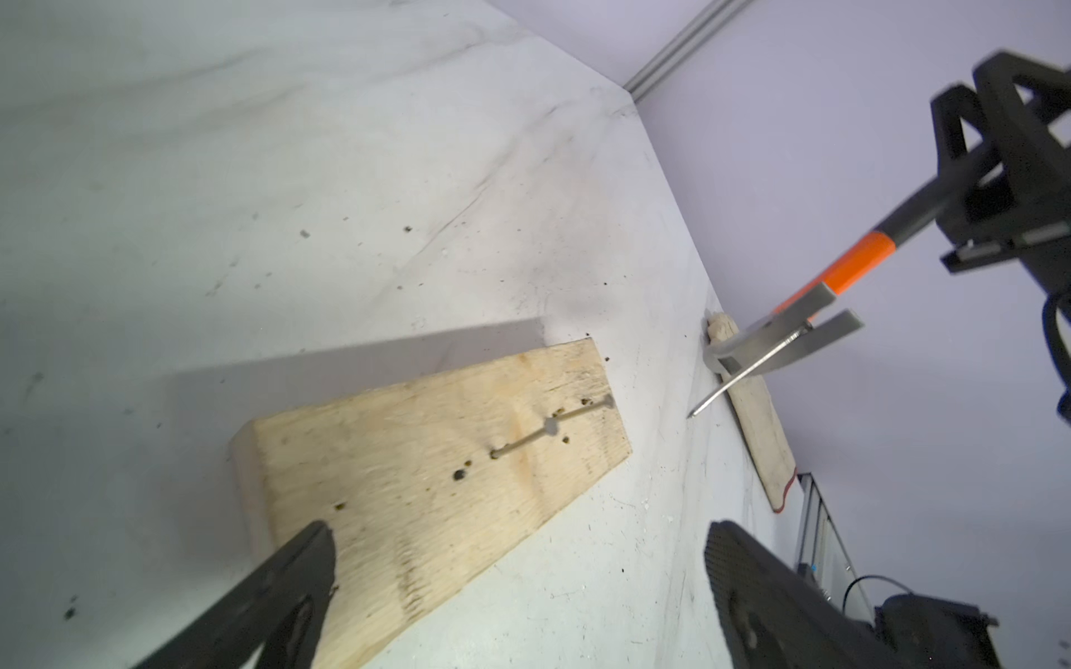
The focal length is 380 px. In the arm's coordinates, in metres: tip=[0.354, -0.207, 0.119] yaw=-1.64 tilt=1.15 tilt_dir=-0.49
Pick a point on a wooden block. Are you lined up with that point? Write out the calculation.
Wooden block: pixel (381, 463)
Going straight down, the gripper lands at: (406, 548)
Error right in the image ≈ -0.015 m
Error up in the image ≈ 0.026 m
Image right, in the arm's axes = (cos(yaw), sin(yaw)) = (cos(-1.64), sin(-1.64)) = (-0.069, -0.998)
Image up, in the arm's axes = (-sin(yaw), cos(yaw)) = (0.998, -0.069)
Move = error right * image right + error up * image up = -0.015 * (-0.069, -0.998) + 0.026 * (0.998, -0.069) = (0.027, 0.013) m
Target = tip + move = (0.354, -0.207) + (0.027, 0.013) = (0.381, -0.194) m
Length of the move = sqrt(0.027^2 + 0.013^2) = 0.030 m
Lined up (within 0.02 m)? 0.030 >= 0.02, so no
